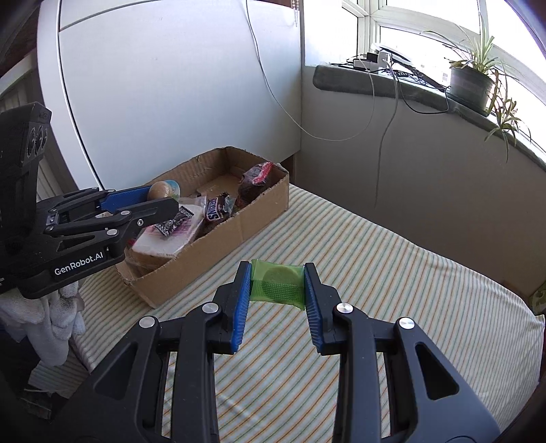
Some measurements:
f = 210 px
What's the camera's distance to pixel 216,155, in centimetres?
37.0
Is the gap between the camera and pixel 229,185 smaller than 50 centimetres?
Yep.
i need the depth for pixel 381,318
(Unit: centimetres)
19.3
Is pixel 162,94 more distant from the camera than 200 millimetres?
Yep.
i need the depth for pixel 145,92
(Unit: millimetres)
267
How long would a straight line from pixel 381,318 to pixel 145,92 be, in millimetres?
480
